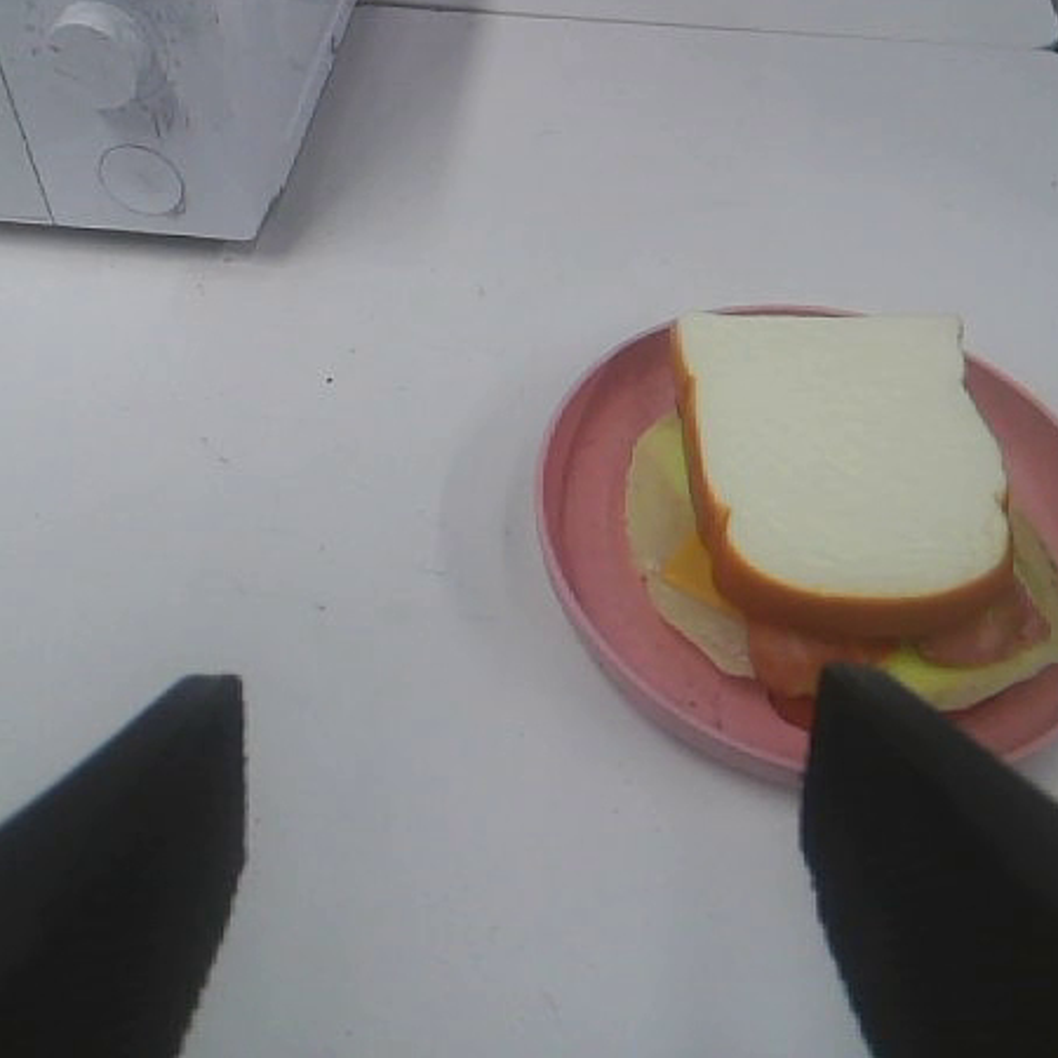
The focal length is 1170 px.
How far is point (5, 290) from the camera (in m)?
0.524
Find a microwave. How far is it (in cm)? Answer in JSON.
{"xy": [118, 81], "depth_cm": 44.7}
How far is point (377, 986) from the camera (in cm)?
34.0
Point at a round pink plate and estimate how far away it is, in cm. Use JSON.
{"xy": [715, 711], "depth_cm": 39.1}
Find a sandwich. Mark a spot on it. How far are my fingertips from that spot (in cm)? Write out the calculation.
Where the fingertips would meet: pixel (526, 755), depth ≈ 12.0 cm
Sandwich: pixel (819, 511), depth ≈ 38.6 cm
Forward = object depth - fingertip depth = 38.6 - 12.0 = 26.6 cm
Right of the fingertips ≈ 9.7 cm
Down from the fingertips ≈ -1.1 cm
Straight-line distance = √(forward² + right² + down²) = √(26.6² + 9.7² + (-1.1)²) = 28.3 cm
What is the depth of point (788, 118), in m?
0.634
